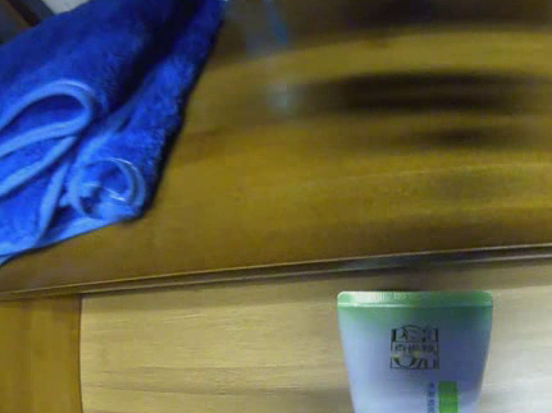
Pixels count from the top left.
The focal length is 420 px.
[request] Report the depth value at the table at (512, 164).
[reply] I'd say 0.122 m.
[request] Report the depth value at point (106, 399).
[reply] I'd say 0.276 m.
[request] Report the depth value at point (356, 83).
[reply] I'd say 0.163 m.
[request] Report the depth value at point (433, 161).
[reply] I'd say 0.133 m.
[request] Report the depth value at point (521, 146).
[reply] I'd say 0.125 m.
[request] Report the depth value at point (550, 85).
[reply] I'd say 0.133 m.
